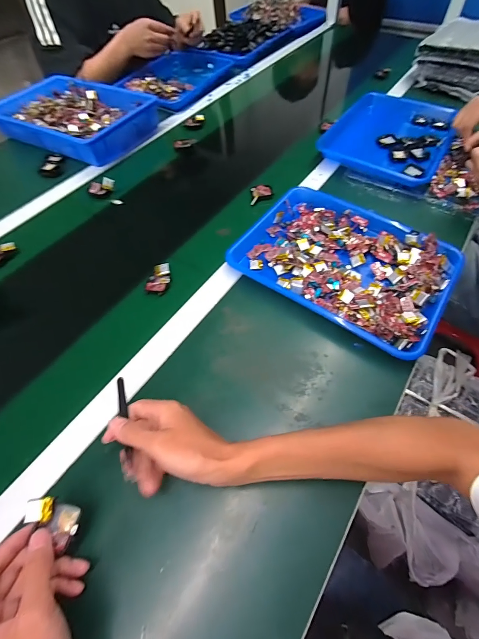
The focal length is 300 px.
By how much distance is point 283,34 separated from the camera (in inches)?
41.07

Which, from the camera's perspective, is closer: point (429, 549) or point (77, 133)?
point (429, 549)

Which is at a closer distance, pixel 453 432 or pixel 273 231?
pixel 453 432

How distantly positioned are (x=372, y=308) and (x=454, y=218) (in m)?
0.308

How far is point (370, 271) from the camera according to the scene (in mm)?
485

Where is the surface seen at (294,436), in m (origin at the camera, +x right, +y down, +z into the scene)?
(0.056, 0.118, 0.300)

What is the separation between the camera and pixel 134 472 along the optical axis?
12.34 inches

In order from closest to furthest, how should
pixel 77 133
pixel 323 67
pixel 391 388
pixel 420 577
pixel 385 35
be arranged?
pixel 391 388
pixel 420 577
pixel 77 133
pixel 323 67
pixel 385 35

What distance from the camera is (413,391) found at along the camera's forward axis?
0.673 meters

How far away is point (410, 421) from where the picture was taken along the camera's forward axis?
0.290 metres

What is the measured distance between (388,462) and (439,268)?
1.111ft

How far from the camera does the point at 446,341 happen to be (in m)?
1.053

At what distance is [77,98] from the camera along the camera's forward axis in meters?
0.845

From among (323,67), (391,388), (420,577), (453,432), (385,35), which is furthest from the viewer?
(385,35)

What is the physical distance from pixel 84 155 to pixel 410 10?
1.654 meters

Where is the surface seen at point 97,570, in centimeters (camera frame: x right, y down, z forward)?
(-14.0, 25.2, 31.0)

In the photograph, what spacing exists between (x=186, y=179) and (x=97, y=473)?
59.52 inches

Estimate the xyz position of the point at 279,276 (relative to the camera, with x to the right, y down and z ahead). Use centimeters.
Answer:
(6.7, -6.9, 49.4)

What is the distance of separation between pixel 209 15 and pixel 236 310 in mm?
1986

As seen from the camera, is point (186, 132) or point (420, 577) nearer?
point (420, 577)

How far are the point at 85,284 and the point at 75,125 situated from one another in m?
0.547

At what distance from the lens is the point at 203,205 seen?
1706mm

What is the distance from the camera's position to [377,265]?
477mm
